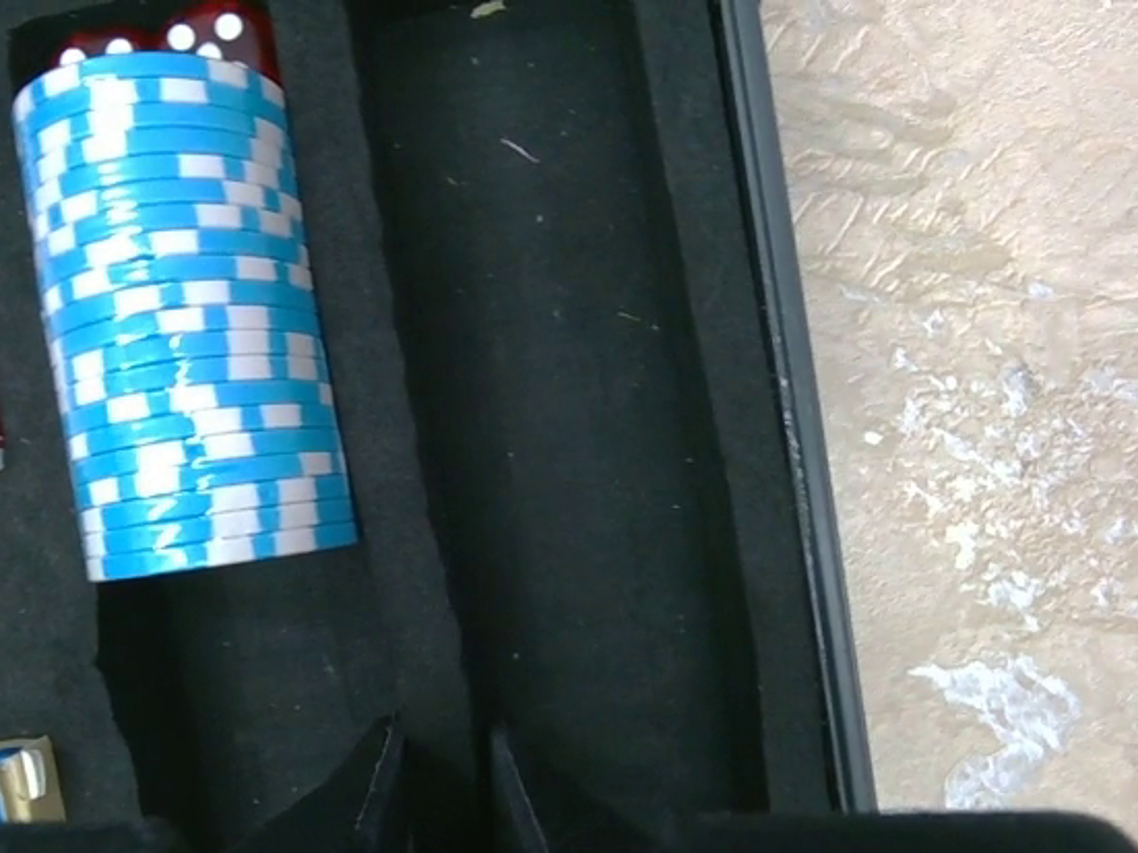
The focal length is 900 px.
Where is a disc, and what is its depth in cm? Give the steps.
Position in the image: (321, 538)
Edge pixels: (90, 571), (356, 534)
Apparent size = √((356 − 90)² + (571 − 534)²) = 269 px
Actual size ≈ 3.6 cm
Distance = focal length × actual size ÷ apparent size = 900 × 3.6 ÷ 269 = 12.0 cm
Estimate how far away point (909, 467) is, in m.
0.178
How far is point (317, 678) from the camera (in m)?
0.152
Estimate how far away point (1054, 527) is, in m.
0.177
